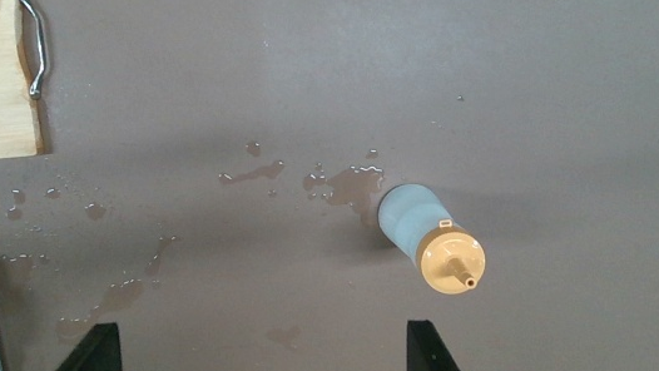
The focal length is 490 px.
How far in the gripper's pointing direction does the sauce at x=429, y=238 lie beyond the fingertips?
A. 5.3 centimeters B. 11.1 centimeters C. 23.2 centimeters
C
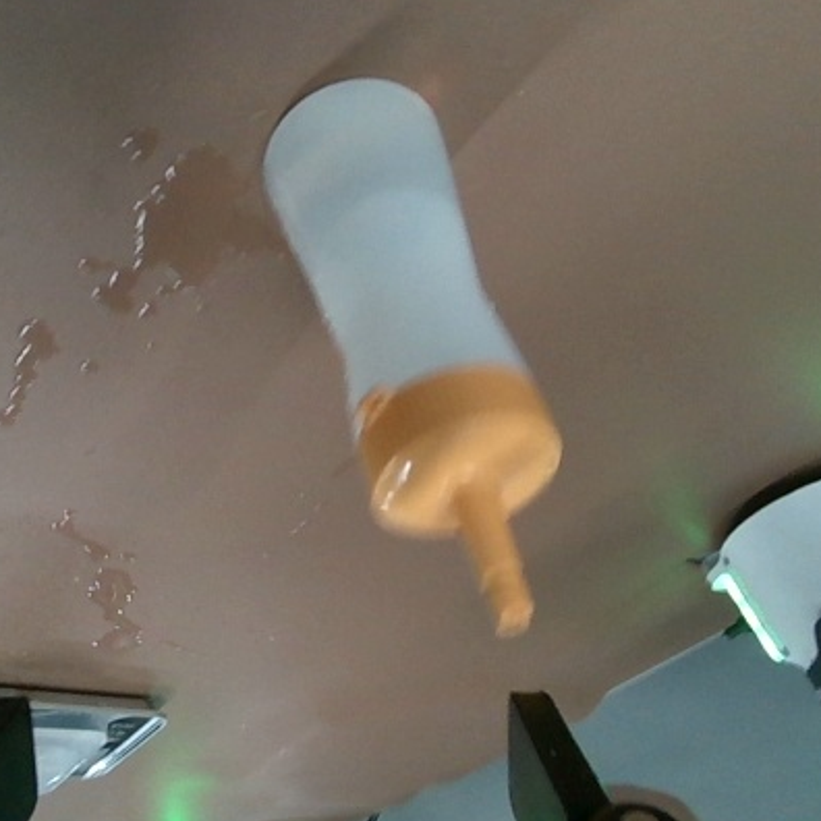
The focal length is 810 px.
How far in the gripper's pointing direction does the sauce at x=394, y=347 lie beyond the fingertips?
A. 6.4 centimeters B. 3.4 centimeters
A
